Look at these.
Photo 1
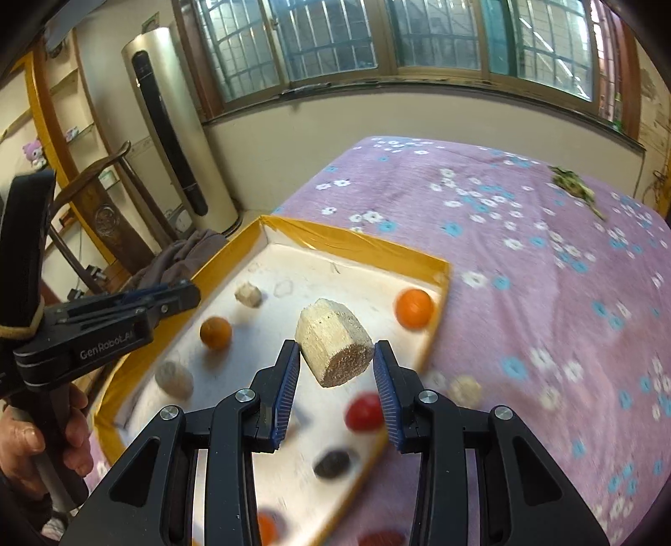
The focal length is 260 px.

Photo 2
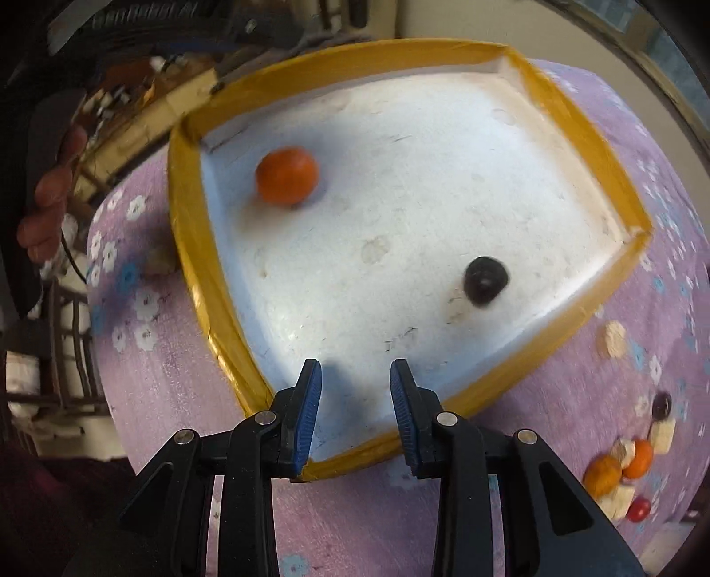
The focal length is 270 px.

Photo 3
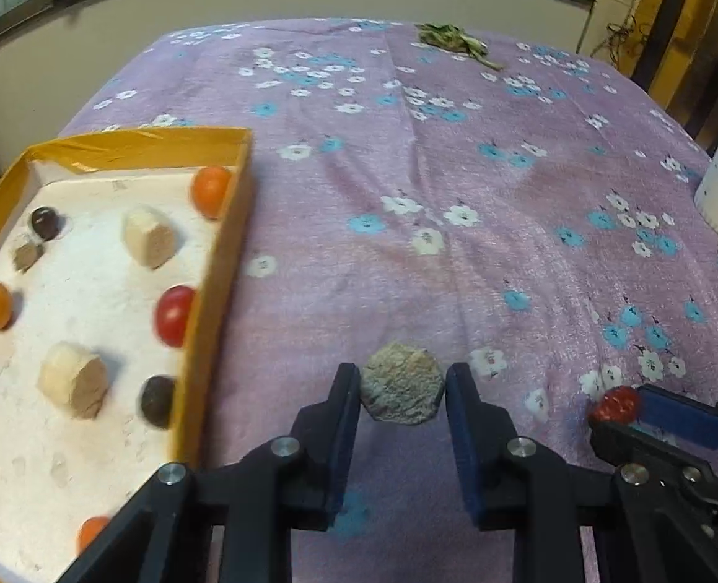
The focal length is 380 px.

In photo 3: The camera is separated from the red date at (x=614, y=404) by 13.1 centimetres.
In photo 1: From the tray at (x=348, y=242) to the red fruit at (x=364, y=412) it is 16.6 centimetres.
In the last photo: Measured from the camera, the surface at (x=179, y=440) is 12.6 centimetres away.
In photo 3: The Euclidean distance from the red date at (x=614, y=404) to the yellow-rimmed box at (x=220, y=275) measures 19.7 centimetres.
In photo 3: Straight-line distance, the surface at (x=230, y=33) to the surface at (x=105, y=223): 40.7 centimetres.
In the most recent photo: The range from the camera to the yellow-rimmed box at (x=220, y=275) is 18.8 centimetres.
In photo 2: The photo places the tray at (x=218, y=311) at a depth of 11.9 centimetres.
